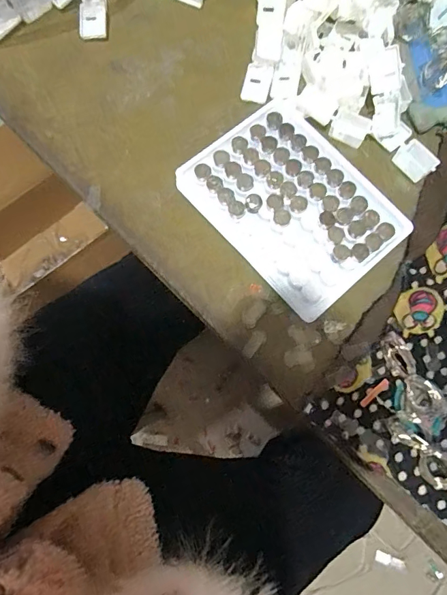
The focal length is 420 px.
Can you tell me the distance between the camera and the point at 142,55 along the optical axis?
1.043ft

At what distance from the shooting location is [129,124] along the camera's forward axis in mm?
303

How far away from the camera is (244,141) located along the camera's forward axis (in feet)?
0.913

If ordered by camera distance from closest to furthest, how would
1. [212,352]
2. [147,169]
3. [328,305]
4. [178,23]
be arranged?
[328,305] → [147,169] → [178,23] → [212,352]

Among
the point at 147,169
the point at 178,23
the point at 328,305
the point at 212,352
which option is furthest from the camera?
the point at 212,352

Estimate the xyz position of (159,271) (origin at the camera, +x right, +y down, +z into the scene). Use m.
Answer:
(-0.042, -0.017, 0.276)

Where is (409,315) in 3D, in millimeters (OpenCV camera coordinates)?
(117, 11, 264)

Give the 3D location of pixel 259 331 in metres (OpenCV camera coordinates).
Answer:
(0.023, 0.022, 0.263)

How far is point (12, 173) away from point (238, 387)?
0.623 m

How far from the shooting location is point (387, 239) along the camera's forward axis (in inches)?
10.45

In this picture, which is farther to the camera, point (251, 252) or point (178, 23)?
point (178, 23)

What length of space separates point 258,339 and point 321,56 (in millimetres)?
211

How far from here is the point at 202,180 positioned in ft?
0.896

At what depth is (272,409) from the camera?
36.91 inches

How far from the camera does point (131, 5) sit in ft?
1.093

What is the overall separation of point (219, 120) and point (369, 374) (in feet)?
0.672

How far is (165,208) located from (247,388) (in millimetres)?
694

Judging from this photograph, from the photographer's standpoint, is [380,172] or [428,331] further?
[380,172]

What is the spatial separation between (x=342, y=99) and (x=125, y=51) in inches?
6.55

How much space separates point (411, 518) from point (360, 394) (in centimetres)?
7.4

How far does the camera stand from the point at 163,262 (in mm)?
278

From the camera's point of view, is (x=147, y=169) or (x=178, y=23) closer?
(x=147, y=169)

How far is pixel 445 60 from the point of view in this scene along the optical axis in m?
0.305
